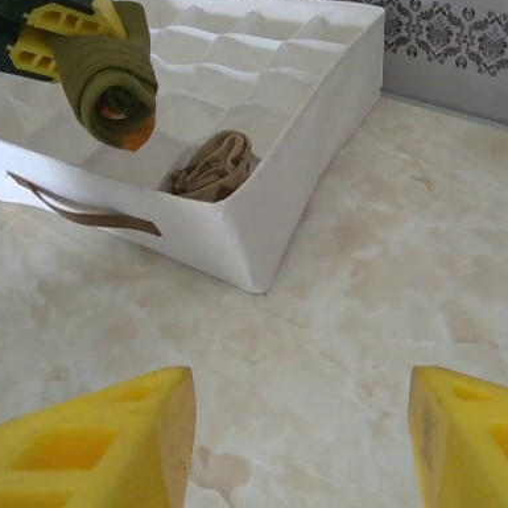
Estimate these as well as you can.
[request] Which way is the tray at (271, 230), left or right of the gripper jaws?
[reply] left
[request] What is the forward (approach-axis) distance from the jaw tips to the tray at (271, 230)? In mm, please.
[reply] Close to 287 mm.
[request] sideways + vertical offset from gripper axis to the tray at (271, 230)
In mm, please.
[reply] Move 21 mm to the left and 128 mm down.
